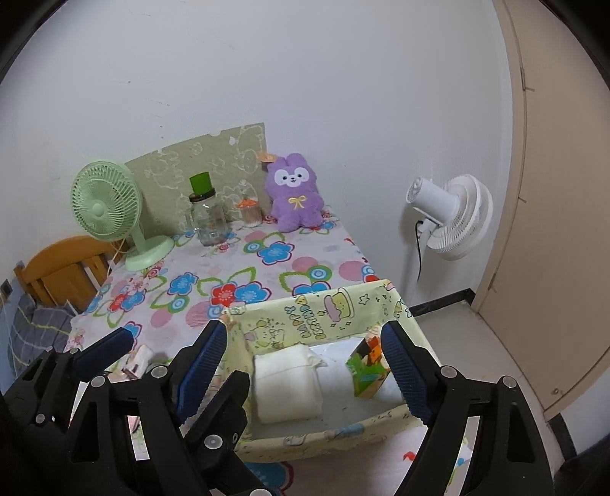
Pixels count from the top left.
**Question:** Camera-wise, the fabric box seen at column 305, row 312 or the table seen at column 228, row 267, which is closer? Reply in plain English.
**Answer:** Weighing the fabric box seen at column 305, row 312 against the table seen at column 228, row 267 for camera distance, the nearer is the fabric box.

**Question:** Camera-wise, pixel column 366, row 298 or pixel column 182, row 343, which is closer? Reply in plain English.
**Answer:** Weighing pixel column 366, row 298 against pixel column 182, row 343 for camera distance, the nearer is pixel column 366, row 298.

**Question:** Camera-wise, pixel column 157, row 301 or the folded cloth seen at column 286, row 385, which is closer? Reply in plain English.
**Answer:** Weighing pixel column 157, row 301 against the folded cloth seen at column 286, row 385 for camera distance, the nearer is the folded cloth seen at column 286, row 385.

**Question:** Camera-wise, pixel column 260, row 392 or pixel column 227, row 179, which is closer? Reply in plain English.
**Answer:** Weighing pixel column 260, row 392 against pixel column 227, row 179 for camera distance, the nearer is pixel column 260, row 392.

**Question:** Camera-wise, pixel column 163, row 313 or pixel column 243, row 65, which is closer? Reply in plain English.
**Answer:** Weighing pixel column 163, row 313 against pixel column 243, row 65 for camera distance, the nearer is pixel column 163, row 313.

